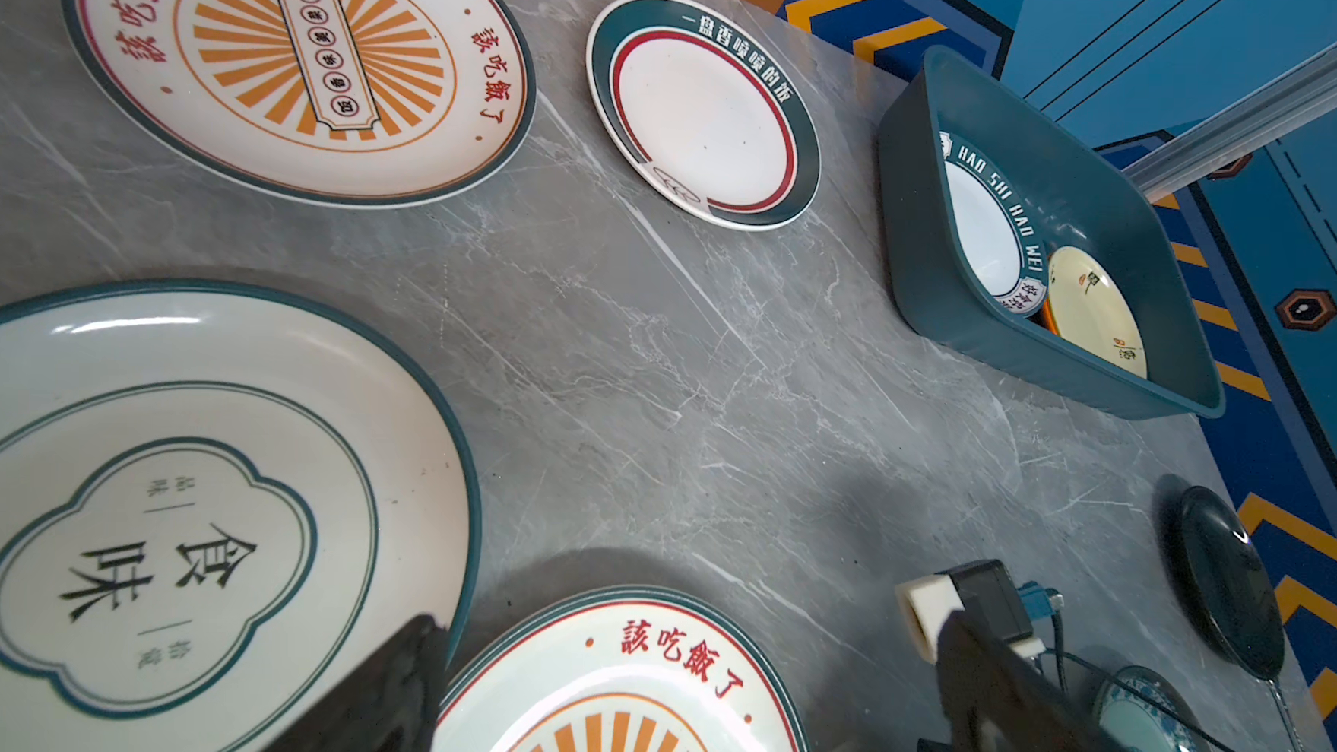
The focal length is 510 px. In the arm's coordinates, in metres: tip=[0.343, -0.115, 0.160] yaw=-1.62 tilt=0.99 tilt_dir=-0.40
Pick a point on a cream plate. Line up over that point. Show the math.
Cream plate: at (232, 484)
Spot straight below the gripper: (533, 627)
Offset right in the picture ~ -0.108 m
Offset up in the picture ~ 0.044 m
Picture right, in the arm's axes = (cos(yaw), sin(yaw)) = (cos(-1.62), sin(-1.62)) = (-0.049, -0.999)
Picture up, in the arm's axes = (-sin(yaw), cos(yaw)) = (0.999, -0.049)
Move = offset right * picture right + offset up * picture up = -0.108 * (-0.049, -0.999) + 0.044 * (0.999, -0.049) = (0.049, 0.106) m
Goal = tip + move = (0.343, -0.115) + (0.049, 0.106) = (0.392, -0.009) m
Length of the move = sqrt(0.049**2 + 0.106**2) = 0.117 m
Lined up already (within 0.02 m)? 0.117 >= 0.02, so no
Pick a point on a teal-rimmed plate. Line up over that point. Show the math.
Teal-rimmed plate: at (704, 114)
Spot straight below the gripper: (533, 627)
Offset right in the picture ~ 0.082 m
Offset up in the picture ~ 0.304 m
Picture right, in the arm's axes = (cos(yaw), sin(yaw)) = (cos(-1.62), sin(-1.62)) = (-0.049, -0.999)
Picture up, in the arm's axes = (-sin(yaw), cos(yaw)) = (0.999, -0.049)
Move = offset right * picture right + offset up * picture up = 0.082 * (-0.049, -0.999) + 0.304 * (0.999, -0.049) = (0.300, -0.097) m
Goal = tip + move = (0.343, -0.115) + (0.300, -0.097) = (0.643, -0.212) m
Length of the move = sqrt(0.300**2 + (-0.097)**2) = 0.315 m
Lined up already (within 0.02 m)? 0.315 >= 0.02, so no
